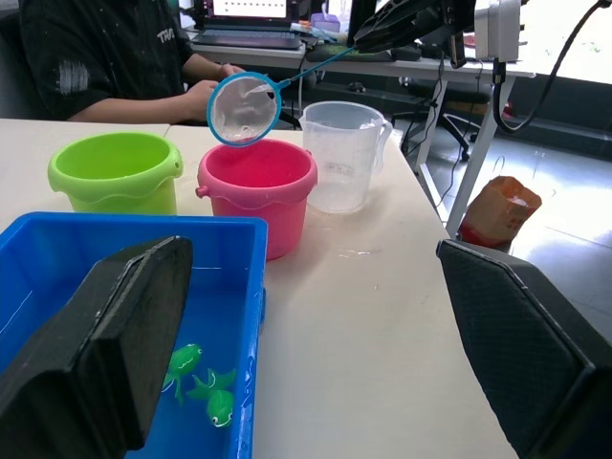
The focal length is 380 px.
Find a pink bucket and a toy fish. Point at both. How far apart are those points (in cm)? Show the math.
Pink bucket: at (264, 179), depth ≈ 39.8 cm
Toy fish: at (220, 399), depth ≈ 22.4 cm
Offset across the image ≈ 15.5 cm
Depth offset = 39.8 - 22.4 = 17.4 cm
Straight-line distance = √(offset across the image² + depth offset²) = √(15.5² + 17.4²) = 23.3 cm
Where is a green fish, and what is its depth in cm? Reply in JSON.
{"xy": [184, 360], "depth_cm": 24.3}
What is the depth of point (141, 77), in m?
0.930
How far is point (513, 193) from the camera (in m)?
1.401
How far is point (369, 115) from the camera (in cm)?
40.9
